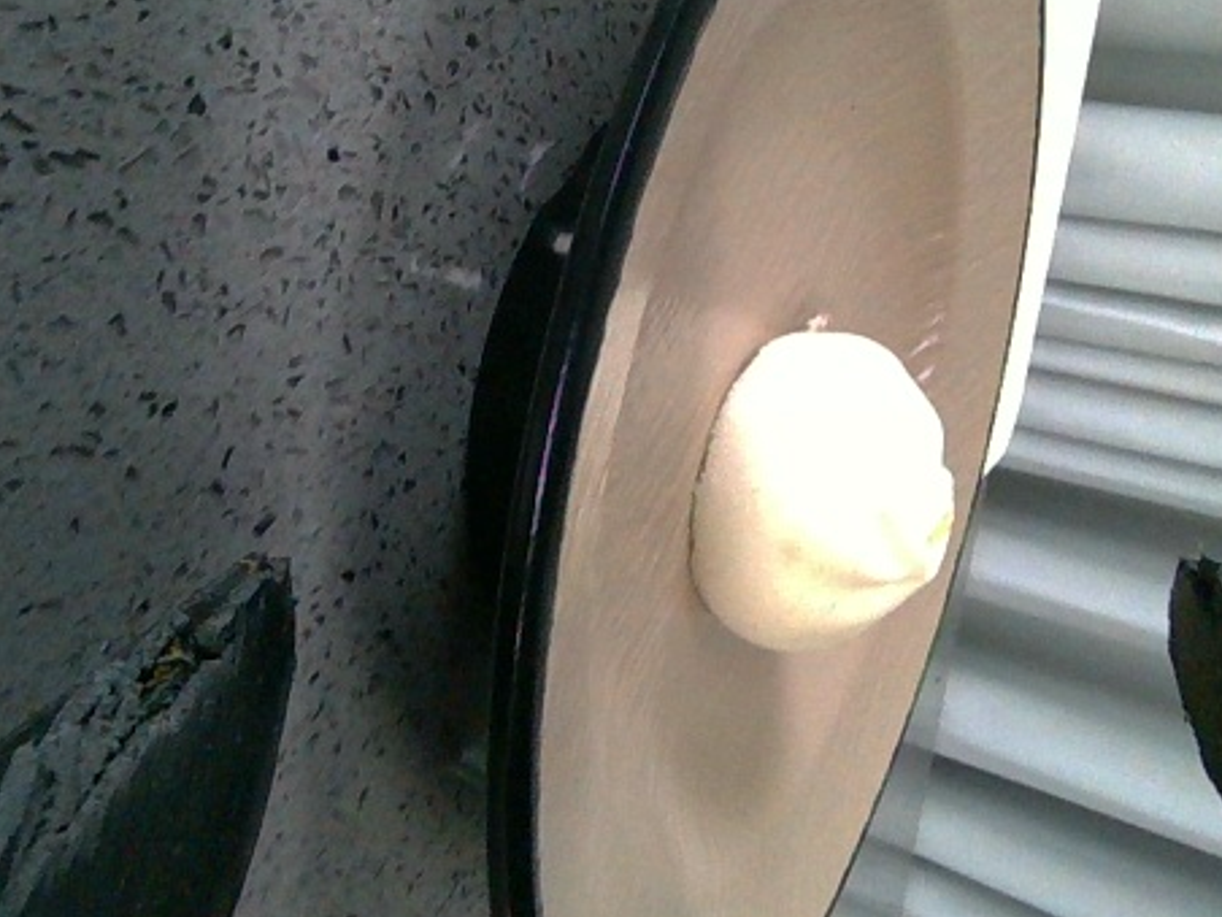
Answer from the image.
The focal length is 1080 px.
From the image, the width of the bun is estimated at 44 millimeters.
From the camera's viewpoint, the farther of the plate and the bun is the plate.
